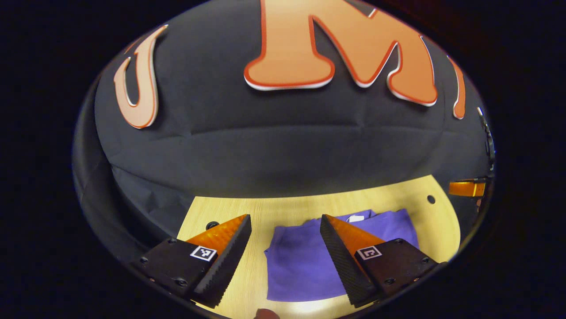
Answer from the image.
Where along the depth axis is point column 319, row 258, counting from the camera?
=> 27.9 cm.
Along the viewing direction, how far away is point column 307, row 165?
=> 31.6 cm.
Measured from the camera, is point column 170, row 105 farther than point column 293, row 179? (Y/N)
=> N.
Camera-to-point column 333, row 208 range?
=> 41.0 cm.
In terms of depth, which comes first from the camera: point column 235, row 130 or point column 368, row 227?
=> Point column 235, row 130.
Determine the distance from point column 235, row 130 to point column 170, row 105.
=> 15.4 cm.
